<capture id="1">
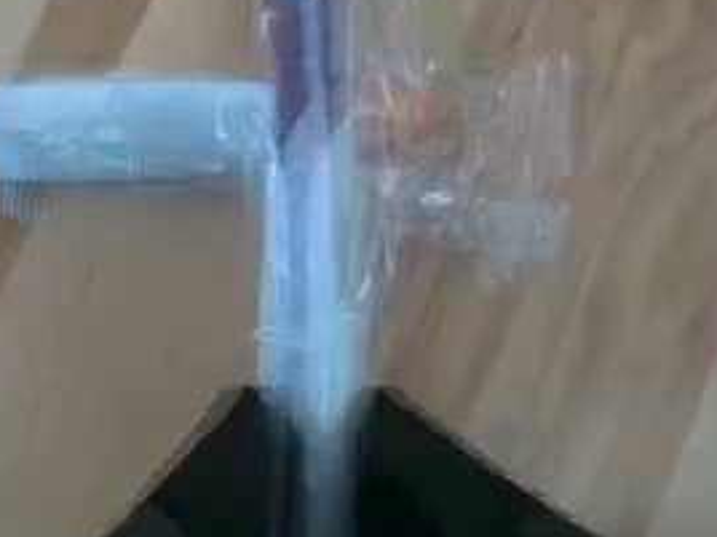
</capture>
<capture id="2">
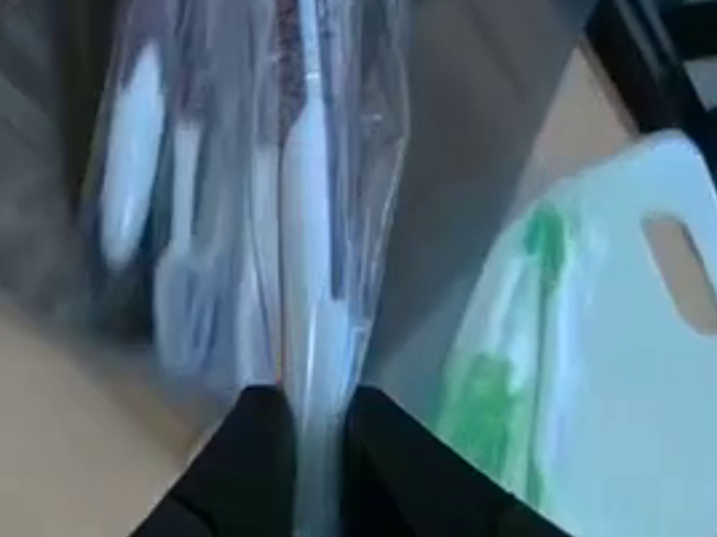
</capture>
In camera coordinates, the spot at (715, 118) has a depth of 16.2 inches.
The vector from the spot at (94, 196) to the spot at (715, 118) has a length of 11.5 inches.
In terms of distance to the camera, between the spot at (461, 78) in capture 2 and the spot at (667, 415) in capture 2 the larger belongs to the spot at (667, 415) in capture 2.
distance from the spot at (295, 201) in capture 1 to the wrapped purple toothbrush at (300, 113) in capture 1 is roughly 0.5 inches
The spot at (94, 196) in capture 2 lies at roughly 9.4 inches from the camera.
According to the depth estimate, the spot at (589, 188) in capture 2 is 11.5 inches from the camera.
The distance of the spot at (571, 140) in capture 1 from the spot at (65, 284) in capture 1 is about 2.8 inches.
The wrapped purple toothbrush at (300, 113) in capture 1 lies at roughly 4.7 inches from the camera.
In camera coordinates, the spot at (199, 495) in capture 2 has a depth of 2.9 inches.
